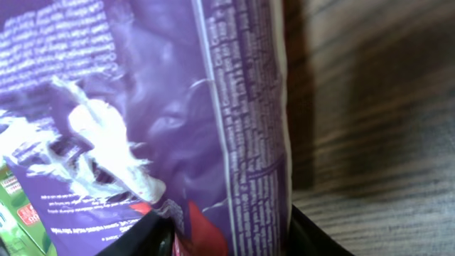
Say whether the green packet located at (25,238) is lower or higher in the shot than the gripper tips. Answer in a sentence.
The green packet located at (25,238) is lower in the shot.

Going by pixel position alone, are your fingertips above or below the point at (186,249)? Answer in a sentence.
In the frame, the fingertips are above the point at (186,249).

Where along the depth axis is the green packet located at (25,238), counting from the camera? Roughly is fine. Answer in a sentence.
The camera sees the green packet located at (25,238) at a depth of 18 centimeters.

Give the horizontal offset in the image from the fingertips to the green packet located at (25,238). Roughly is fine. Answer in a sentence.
The left-right offset of the green packet located at (25,238) with respect to the end effector is 16 centimeters left.

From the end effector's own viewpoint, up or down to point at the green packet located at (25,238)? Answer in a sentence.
In the camera picture, the vertical way to aim at the green packet located at (25,238) is down.

